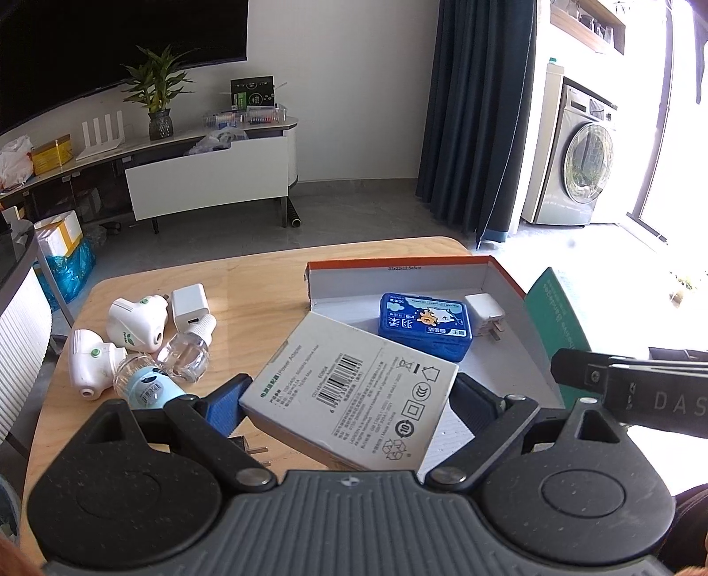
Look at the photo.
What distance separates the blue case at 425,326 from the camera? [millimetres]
292 mm
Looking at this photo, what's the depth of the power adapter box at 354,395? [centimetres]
12.0 cm
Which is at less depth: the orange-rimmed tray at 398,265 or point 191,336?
point 191,336
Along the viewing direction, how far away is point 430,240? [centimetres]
49.7 cm
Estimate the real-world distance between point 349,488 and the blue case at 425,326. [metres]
0.245 m
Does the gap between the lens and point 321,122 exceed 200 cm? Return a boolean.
false
